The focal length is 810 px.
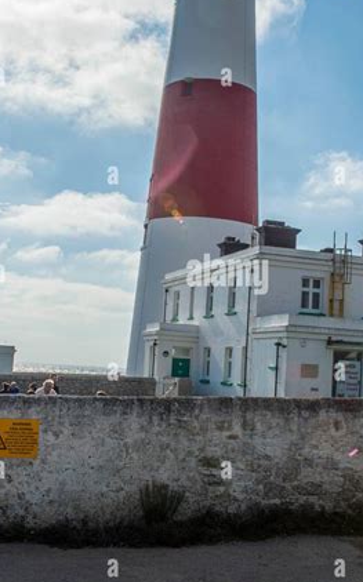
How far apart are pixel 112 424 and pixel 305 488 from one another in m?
2.71

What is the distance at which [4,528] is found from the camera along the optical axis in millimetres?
9461

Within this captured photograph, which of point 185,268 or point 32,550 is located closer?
point 32,550

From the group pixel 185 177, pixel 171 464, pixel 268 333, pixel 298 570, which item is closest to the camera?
pixel 298 570

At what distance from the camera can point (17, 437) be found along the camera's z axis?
9.68 m

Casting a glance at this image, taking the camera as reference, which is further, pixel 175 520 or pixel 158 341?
pixel 158 341

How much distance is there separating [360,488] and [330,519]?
64cm

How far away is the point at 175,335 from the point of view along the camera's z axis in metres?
35.2

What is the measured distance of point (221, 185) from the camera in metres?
35.2

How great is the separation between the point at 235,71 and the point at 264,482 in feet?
93.1

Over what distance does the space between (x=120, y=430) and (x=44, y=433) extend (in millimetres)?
923

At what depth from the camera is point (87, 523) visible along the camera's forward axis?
9.74 m

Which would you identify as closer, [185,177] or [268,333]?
[268,333]

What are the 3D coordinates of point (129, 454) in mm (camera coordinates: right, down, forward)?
(-644, 2018, 10025)

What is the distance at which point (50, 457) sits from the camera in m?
9.76

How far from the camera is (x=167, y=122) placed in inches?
1438

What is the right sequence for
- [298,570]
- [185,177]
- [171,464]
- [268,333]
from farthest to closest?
[185,177]
[268,333]
[171,464]
[298,570]

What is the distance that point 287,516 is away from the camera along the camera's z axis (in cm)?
1035

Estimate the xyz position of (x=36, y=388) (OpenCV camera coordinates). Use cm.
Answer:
(-400, 270, 2271)

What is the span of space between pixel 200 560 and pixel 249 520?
1.47 meters

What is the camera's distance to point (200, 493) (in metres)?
10.2

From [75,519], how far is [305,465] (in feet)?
10.1

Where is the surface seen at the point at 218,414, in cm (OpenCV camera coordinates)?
(48, 159, 1042)
